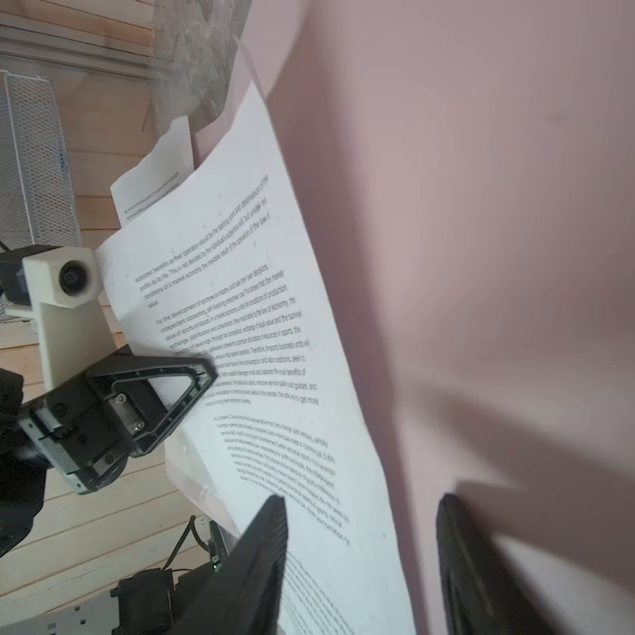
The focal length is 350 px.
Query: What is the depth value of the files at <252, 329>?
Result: Roughly 6.8 inches.
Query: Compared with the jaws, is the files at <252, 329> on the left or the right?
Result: Left.
